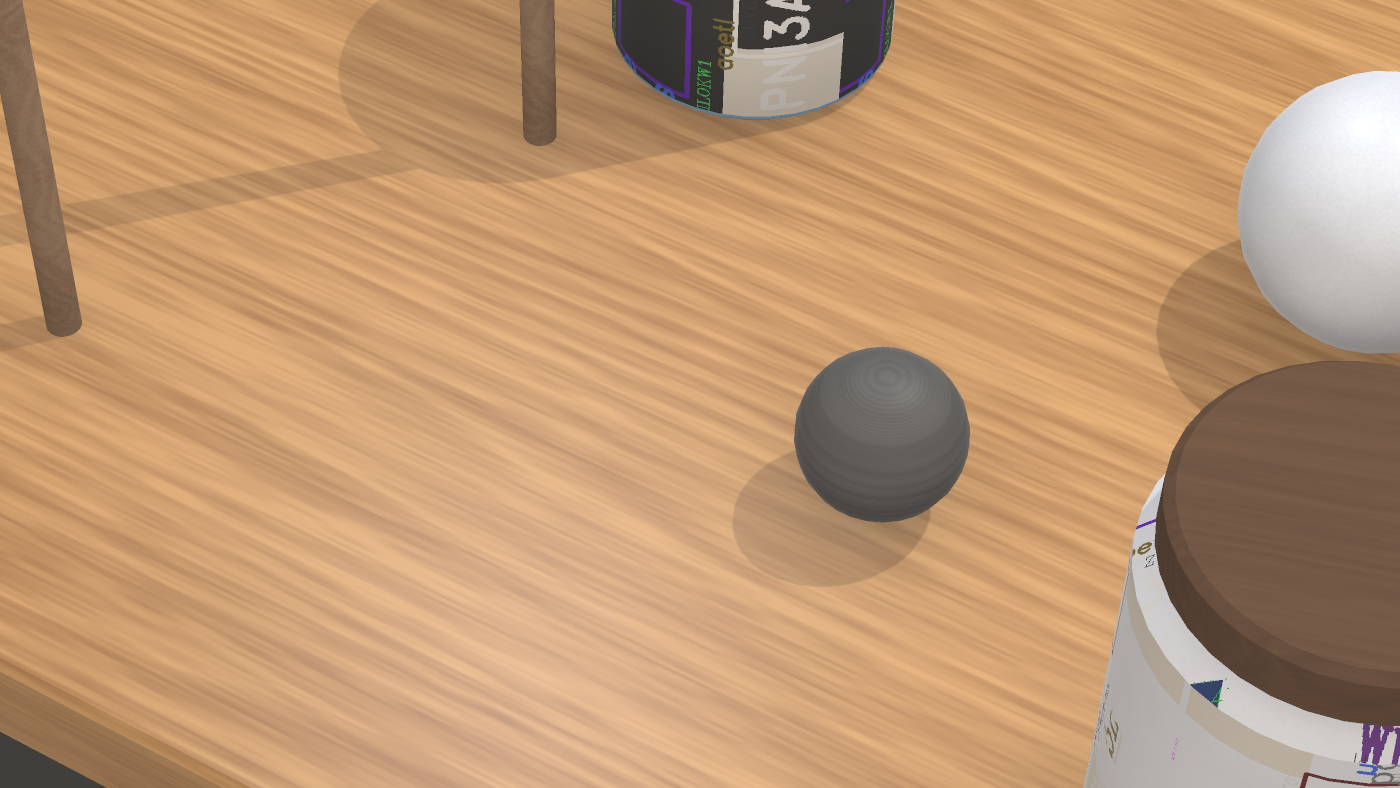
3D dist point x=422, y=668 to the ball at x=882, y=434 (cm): 11
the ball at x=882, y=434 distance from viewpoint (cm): 69
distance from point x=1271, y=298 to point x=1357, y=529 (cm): 19
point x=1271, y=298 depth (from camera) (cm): 74
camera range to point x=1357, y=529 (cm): 55
